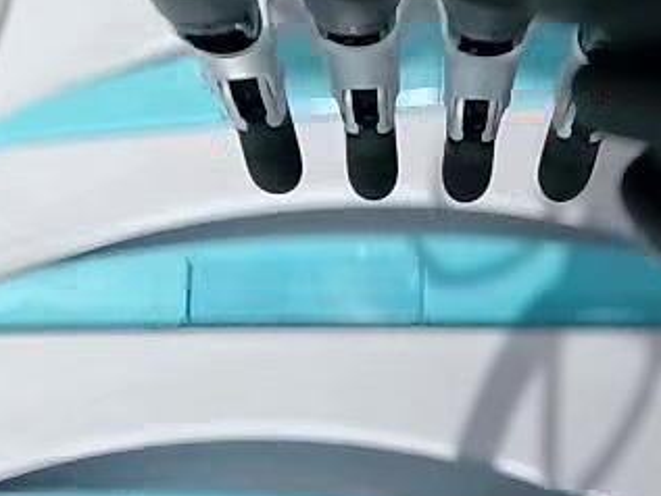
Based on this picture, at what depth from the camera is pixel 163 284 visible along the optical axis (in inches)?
9.83

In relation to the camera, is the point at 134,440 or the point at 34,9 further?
the point at 34,9

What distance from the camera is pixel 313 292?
22.0 centimetres

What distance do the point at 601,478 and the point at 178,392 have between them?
0.460ft

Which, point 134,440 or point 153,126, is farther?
point 153,126

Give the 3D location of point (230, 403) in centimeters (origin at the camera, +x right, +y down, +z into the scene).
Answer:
(-3.4, 5.1, 21.1)

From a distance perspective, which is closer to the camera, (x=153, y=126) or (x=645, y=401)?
(x=645, y=401)

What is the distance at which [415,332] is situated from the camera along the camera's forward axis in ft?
0.659

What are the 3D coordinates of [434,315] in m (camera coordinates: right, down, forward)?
(0.033, 0.021, 0.202)

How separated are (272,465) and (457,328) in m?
0.074

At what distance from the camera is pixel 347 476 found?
0.187 m

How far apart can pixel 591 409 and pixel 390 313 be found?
0.070m

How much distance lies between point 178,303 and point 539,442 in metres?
0.140

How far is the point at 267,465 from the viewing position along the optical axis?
7.81 inches

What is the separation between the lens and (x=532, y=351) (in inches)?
7.32

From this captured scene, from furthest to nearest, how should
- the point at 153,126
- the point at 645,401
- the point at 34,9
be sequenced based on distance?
the point at 34,9
the point at 153,126
the point at 645,401

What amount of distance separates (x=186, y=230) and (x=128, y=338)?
1.86 inches

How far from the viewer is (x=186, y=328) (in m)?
0.235

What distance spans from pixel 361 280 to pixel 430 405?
0.051 metres

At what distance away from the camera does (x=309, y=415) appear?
0.649 ft

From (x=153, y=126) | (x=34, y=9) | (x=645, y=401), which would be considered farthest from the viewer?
(x=34, y=9)

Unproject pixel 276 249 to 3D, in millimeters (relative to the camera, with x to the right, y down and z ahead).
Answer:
(-19, 1, 234)

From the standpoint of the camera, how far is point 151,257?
0.258 metres
